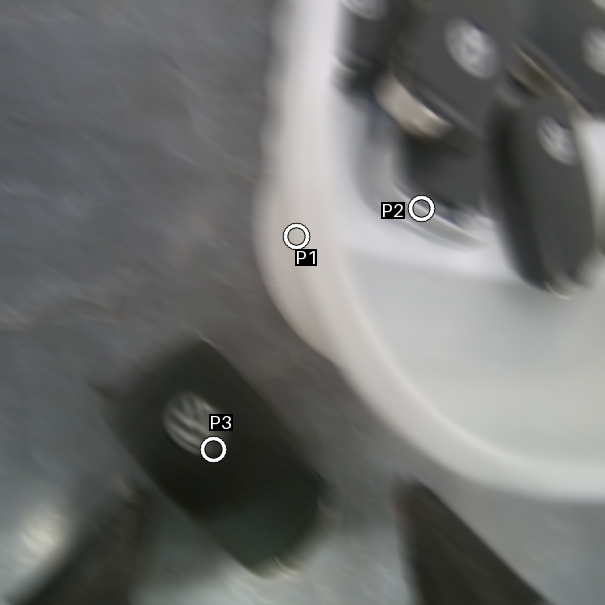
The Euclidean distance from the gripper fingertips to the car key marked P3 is 0.023 m.
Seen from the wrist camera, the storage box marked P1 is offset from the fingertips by 0.003 m right.
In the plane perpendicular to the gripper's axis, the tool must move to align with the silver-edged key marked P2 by 0.045 m right and 0.066 m up.
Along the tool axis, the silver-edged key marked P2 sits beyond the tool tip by 0.043 m.
